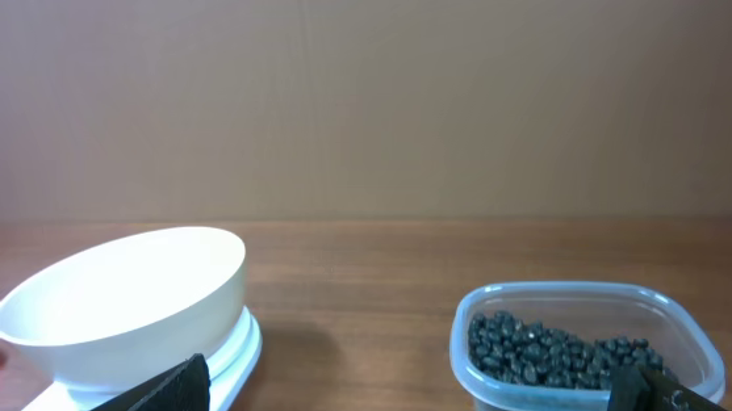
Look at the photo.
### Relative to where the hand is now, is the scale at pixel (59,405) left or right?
Left, judging by the image.

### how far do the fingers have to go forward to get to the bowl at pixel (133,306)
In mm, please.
Something like 232 millimeters.

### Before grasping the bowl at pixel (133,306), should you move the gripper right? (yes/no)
no

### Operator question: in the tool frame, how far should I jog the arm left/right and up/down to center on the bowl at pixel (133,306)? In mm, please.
It's 248 millimeters left and 144 millimeters down.

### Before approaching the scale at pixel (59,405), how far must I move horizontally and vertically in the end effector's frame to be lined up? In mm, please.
You'd move 268 millimeters left and 181 millimeters down.

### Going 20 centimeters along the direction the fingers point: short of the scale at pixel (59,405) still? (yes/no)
no

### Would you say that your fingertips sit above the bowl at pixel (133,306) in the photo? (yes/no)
No.

